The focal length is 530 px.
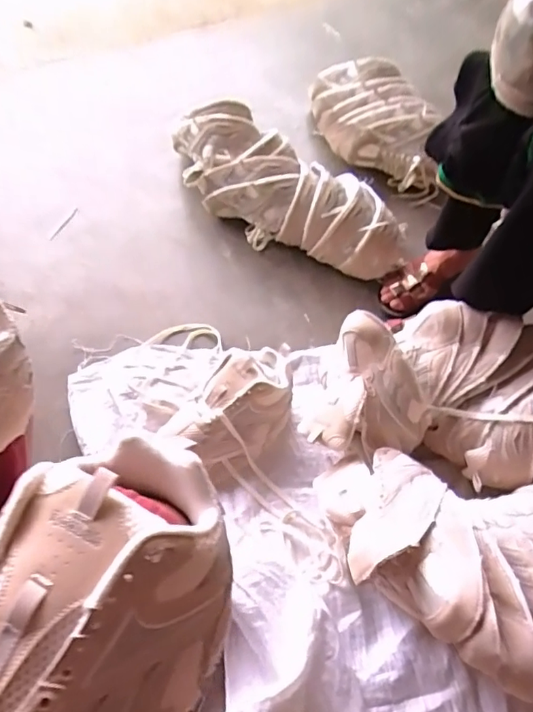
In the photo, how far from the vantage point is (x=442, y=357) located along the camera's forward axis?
740 mm

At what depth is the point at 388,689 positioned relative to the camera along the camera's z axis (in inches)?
25.15

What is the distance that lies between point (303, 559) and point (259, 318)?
439 mm

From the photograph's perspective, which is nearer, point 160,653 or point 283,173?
point 160,653

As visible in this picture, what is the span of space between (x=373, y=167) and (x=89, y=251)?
23.10 inches

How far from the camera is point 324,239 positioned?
0.956 m

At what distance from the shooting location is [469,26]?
4.373 ft

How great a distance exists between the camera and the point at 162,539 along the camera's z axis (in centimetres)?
26.0

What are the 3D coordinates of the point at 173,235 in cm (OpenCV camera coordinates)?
(-18.3, -23.8, 104.0)

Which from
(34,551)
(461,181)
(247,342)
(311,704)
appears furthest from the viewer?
(247,342)

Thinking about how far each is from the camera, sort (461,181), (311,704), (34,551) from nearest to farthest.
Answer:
(34,551), (311,704), (461,181)

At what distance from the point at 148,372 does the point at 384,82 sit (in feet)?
2.454

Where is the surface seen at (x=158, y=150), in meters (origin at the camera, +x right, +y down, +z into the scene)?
(-0.229, -0.436, 1.123)

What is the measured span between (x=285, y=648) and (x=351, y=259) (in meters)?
0.628

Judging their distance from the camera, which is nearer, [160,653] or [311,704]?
[160,653]

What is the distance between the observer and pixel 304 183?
0.938 meters

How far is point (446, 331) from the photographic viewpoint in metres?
0.751

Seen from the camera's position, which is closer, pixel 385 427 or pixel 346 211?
pixel 385 427

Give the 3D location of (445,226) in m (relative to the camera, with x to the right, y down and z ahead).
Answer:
(0.281, -0.203, 0.827)

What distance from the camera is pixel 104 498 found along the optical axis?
10.63 inches

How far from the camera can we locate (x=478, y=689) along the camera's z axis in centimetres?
64.0

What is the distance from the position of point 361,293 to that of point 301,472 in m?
0.361

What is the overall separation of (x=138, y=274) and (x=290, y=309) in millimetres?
295
